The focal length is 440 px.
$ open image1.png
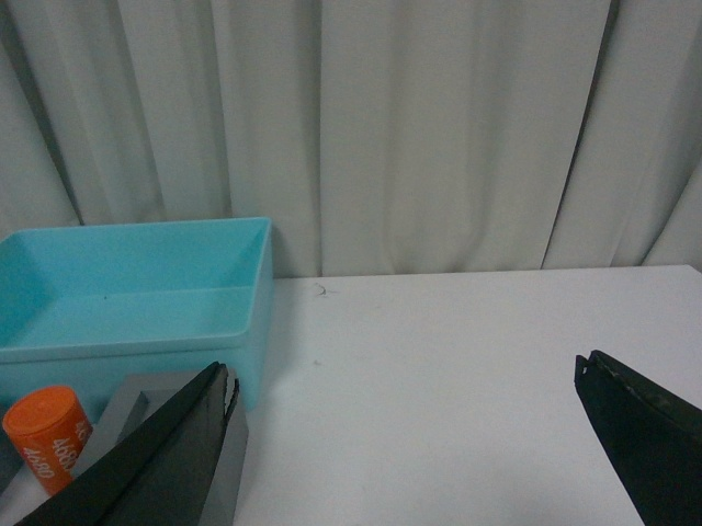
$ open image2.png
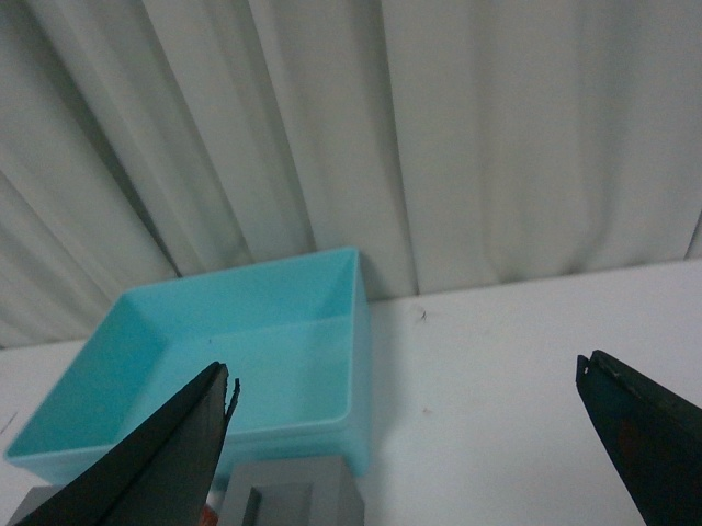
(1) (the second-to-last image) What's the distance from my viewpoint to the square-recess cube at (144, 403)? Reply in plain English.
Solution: 0.335 m, roughly.
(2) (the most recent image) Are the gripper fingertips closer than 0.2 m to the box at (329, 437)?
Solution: No
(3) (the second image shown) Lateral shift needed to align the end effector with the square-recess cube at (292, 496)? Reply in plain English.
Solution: My estimate is 0.054 m to the left.
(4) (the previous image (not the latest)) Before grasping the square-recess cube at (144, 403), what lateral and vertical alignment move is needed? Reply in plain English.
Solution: 0.169 m to the left and 0.189 m down to line up with the square-recess cube at (144, 403).
